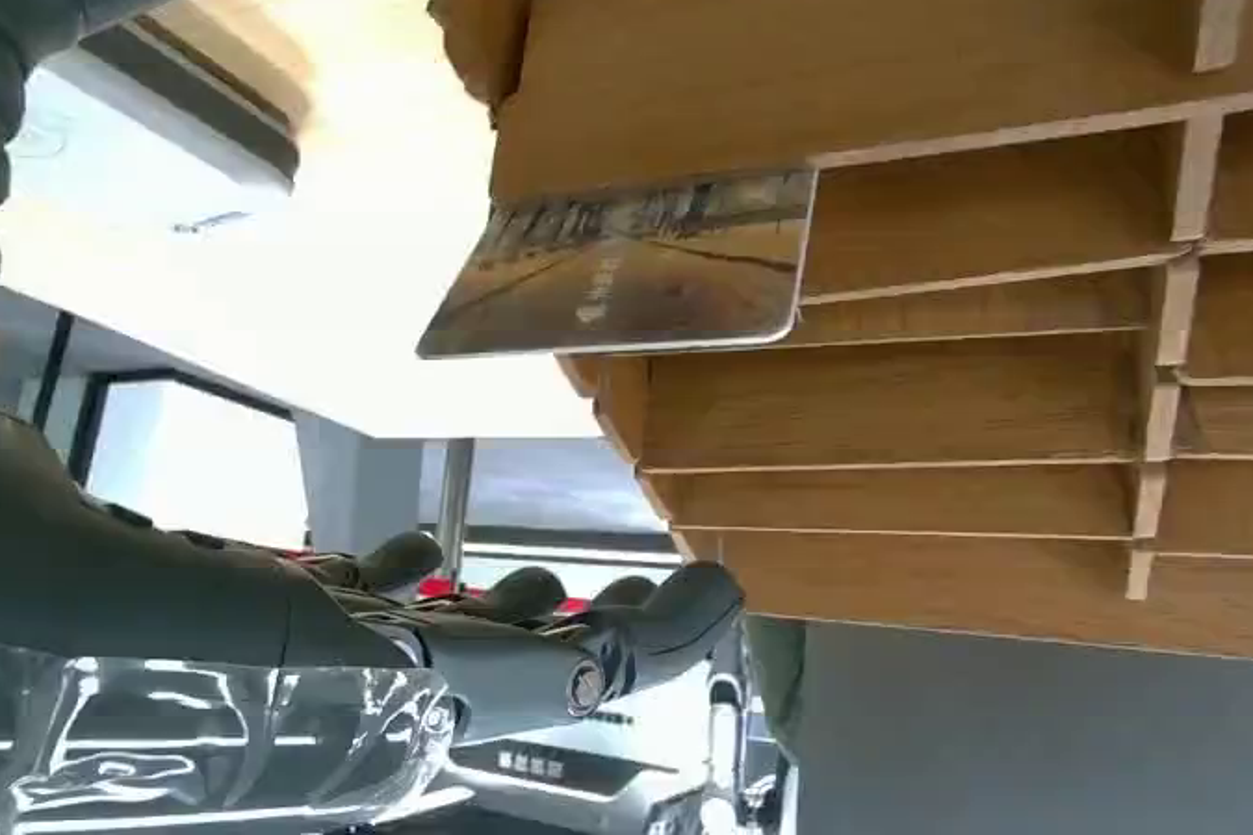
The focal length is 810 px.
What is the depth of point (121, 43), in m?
0.221
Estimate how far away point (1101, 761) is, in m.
0.272
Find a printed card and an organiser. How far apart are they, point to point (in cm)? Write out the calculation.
Printed card: pixel (624, 269), depth ≈ 11.8 cm
Organiser: pixel (958, 56), depth ≈ 11.4 cm
Difference across the image ≈ 5.6 cm
Depth difference = 11.8 - 11.4 = 0.4 cm
Total distance = √(difference across the image² + depth difference²) = √(5.6² + 0.4²) = 5.6 cm
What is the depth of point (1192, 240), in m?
0.116
